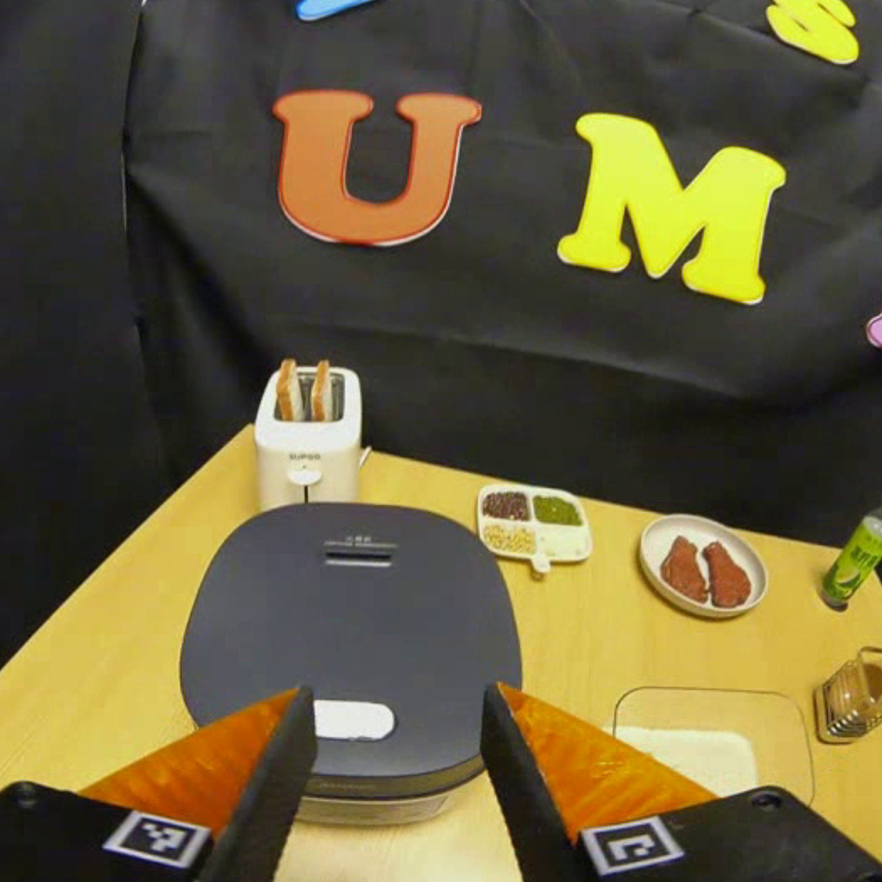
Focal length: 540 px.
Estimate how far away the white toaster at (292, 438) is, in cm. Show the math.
Real span ≈ 11.7 cm
Edge pixels: (255, 440), (360, 435)
Span in pixels = √((360 − 255)² + (440 − 435)²) = 105 px
Distance from the camera = focal length × real span / span in pixels = 540 × 11.7 / 105 = 60.2 cm
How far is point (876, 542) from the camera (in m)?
0.505
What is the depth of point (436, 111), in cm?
61.9
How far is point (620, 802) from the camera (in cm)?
8.1
